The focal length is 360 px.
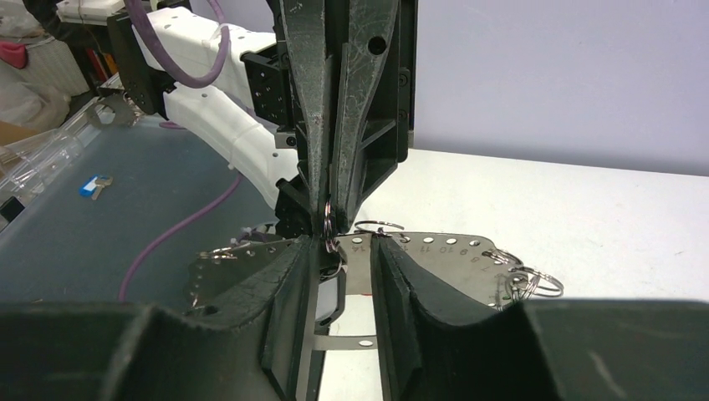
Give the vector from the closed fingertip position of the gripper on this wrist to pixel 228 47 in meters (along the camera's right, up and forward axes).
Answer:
(-0.111, 0.160, 0.185)

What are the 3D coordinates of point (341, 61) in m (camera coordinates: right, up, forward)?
(-0.005, 0.061, 0.161)

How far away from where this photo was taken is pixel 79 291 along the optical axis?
1.546 feet

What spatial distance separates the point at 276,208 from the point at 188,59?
184 millimetres

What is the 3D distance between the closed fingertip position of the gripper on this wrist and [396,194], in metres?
0.477

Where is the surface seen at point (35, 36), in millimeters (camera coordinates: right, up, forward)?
(-1726, 892, 1958)

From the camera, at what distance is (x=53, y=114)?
6.918 feet

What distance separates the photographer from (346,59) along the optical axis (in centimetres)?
15.2

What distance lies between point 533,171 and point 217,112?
0.552 m

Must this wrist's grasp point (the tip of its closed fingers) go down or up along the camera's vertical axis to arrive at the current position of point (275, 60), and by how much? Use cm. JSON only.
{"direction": "up", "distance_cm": 13.7}

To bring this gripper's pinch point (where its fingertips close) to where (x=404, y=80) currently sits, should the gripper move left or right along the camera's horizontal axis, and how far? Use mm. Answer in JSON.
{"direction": "right", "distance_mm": 29}

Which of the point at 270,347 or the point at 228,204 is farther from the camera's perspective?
the point at 228,204

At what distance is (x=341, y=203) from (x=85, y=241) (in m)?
0.553

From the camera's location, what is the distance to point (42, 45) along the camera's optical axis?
193.6 cm

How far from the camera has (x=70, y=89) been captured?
211.5cm

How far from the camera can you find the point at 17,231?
535 mm

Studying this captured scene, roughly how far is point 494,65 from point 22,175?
2.591 feet

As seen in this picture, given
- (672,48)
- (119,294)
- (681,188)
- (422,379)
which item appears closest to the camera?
(422,379)

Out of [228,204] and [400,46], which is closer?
[400,46]

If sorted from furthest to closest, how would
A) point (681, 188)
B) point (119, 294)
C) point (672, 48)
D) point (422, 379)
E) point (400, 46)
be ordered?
point (681, 188)
point (672, 48)
point (119, 294)
point (400, 46)
point (422, 379)

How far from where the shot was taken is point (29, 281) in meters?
0.479

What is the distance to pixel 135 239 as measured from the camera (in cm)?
53.3

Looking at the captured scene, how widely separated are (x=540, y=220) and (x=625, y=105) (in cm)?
25.3

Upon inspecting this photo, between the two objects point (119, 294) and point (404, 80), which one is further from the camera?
point (119, 294)

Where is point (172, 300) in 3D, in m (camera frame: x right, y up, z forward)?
(-0.232, -0.130, 0.468)

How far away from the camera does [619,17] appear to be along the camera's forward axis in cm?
51.4

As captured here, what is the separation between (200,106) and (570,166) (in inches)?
25.58
